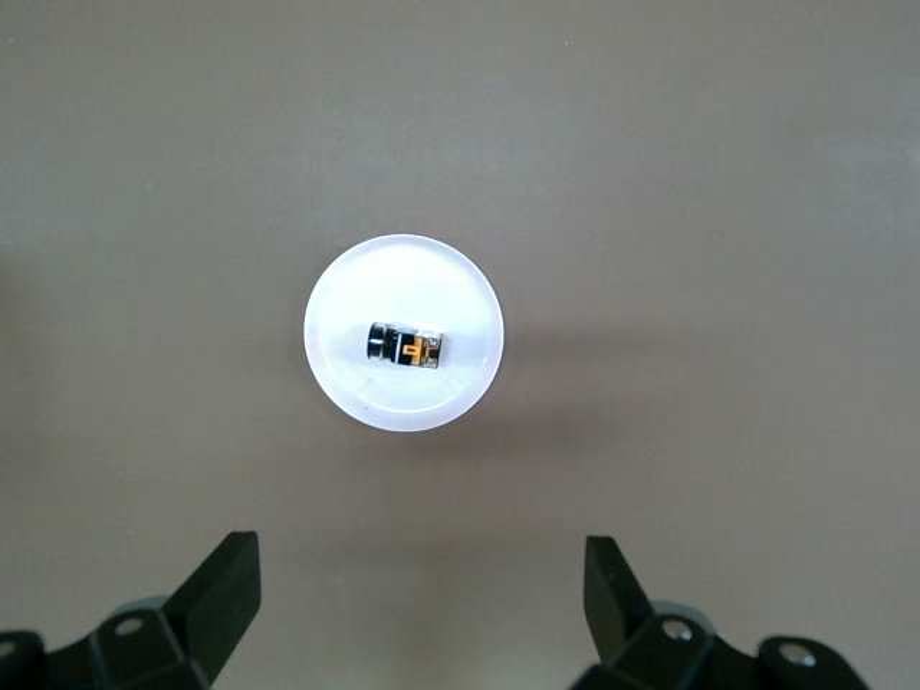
### i wonder if the pale round plate seen at (410, 281) is wider than 39 cm
[A] No [B] Yes
A

